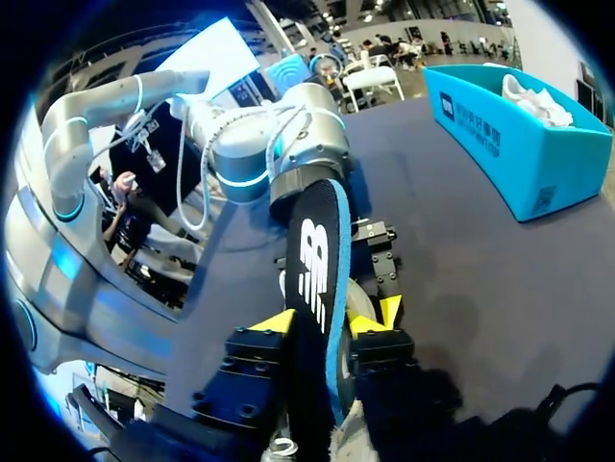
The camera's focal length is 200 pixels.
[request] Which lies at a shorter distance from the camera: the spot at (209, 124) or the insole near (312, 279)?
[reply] insole near (312, 279)
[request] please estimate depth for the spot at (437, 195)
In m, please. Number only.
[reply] 0.264
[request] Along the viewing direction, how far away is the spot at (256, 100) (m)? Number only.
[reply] 3.567
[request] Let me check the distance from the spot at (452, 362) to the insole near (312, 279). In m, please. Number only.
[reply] 0.168
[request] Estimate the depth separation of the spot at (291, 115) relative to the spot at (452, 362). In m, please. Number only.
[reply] 0.074
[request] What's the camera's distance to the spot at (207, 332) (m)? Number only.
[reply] 0.293
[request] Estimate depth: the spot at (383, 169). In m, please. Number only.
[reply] 0.352
